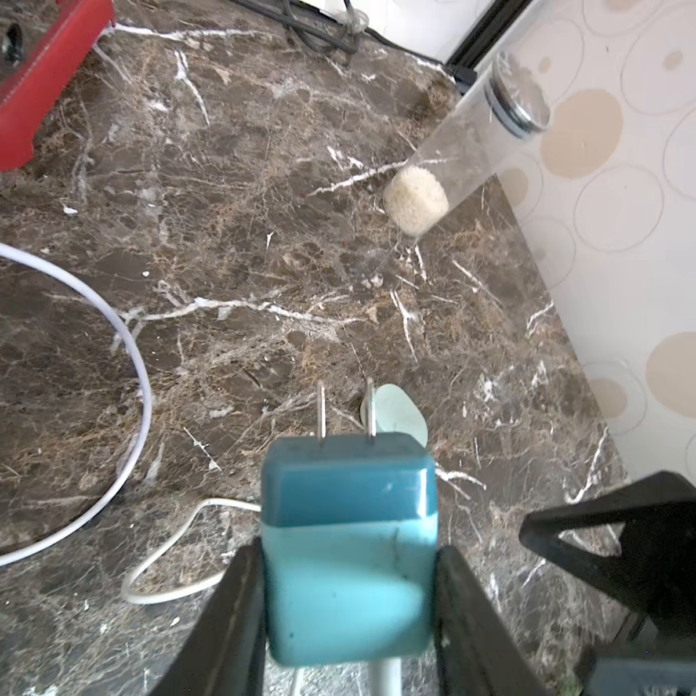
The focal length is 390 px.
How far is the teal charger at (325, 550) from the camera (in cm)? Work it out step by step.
True size ≈ 3.9 cm
Edges: (263, 553), (437, 545)
Size in pixels = √((437 - 263)² + (553 - 545)²) = 174 px
Depth = focal length × true size / size in pixels = 390 × 3.9 / 174 = 8.7 cm
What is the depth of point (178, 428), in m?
0.245
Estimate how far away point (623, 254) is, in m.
0.529
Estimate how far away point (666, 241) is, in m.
0.491
